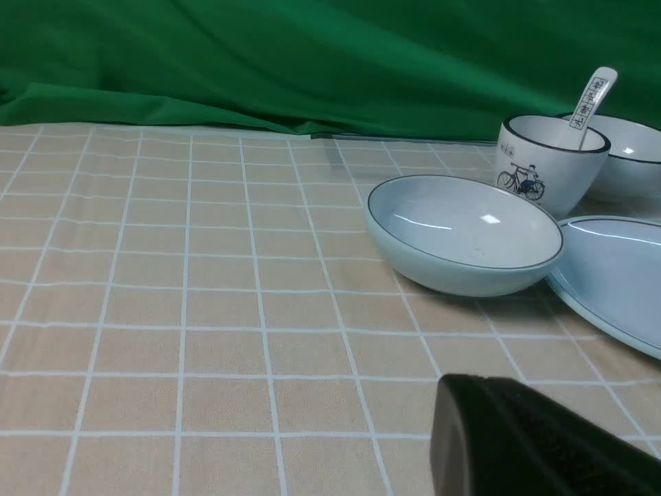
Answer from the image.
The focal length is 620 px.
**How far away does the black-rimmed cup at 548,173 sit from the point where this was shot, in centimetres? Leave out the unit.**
44.7

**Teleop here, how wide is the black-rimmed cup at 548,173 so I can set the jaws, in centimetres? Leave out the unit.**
7.4

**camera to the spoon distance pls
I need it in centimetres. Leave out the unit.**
47.0

